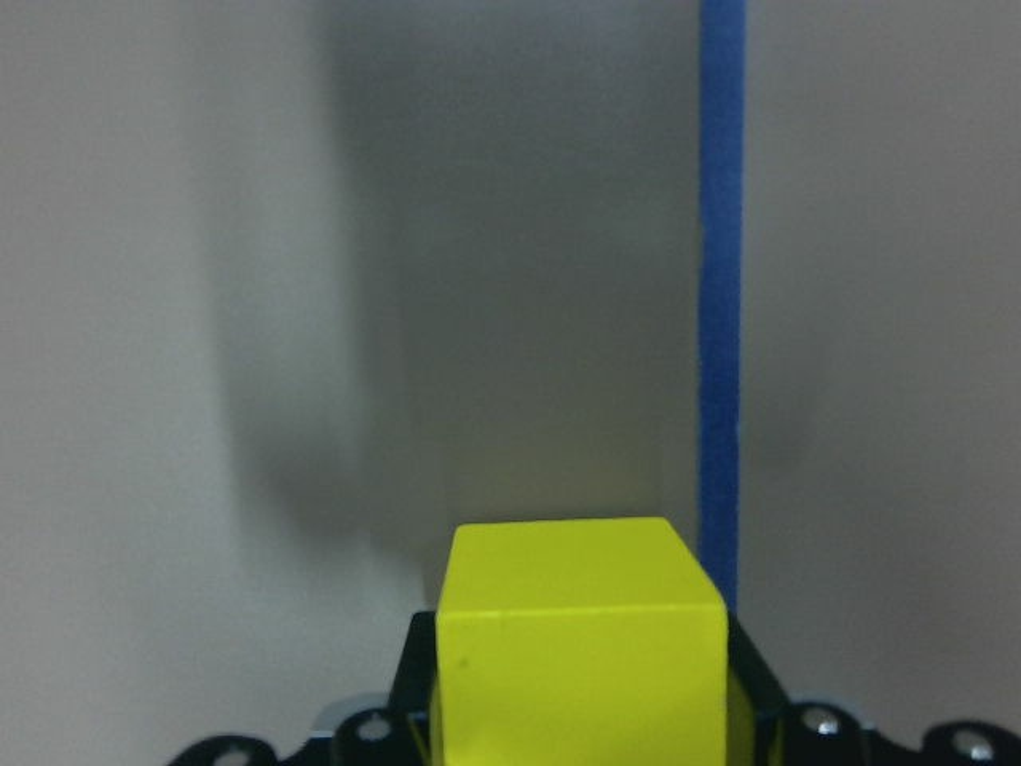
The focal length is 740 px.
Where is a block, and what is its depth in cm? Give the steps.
Pixel: (583, 629)
Endpoints: (437, 642), (725, 642)
Apparent span = 725 - 437 = 288 px
True span ≈ 4.8 cm
Distance = focal length · true span / apparent span = 740 · 4.8 / 288 = 12.3 cm
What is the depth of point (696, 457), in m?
0.177
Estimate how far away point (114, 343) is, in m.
0.168
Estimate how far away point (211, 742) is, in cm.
10.4
